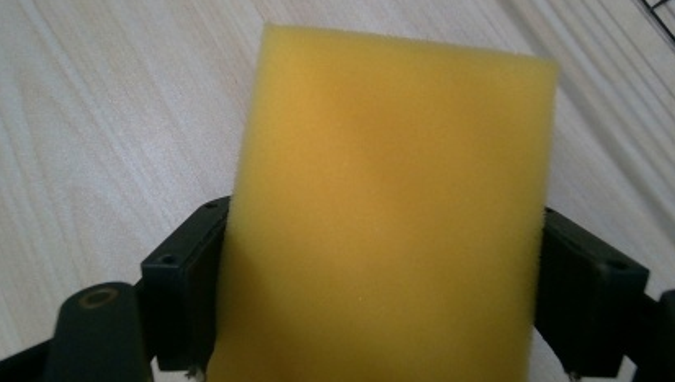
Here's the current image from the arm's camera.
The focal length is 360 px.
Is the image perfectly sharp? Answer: No, slightly soft
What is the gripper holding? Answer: A yellow sponge block
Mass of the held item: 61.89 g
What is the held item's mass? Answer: 61.89 g
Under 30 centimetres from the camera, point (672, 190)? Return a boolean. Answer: true
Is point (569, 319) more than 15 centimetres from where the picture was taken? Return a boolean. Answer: false
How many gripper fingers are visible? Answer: Two
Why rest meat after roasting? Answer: Resting helps the meat keep more of its juices when it is sliced.
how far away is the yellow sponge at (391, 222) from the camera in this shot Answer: 6.7 centimetres
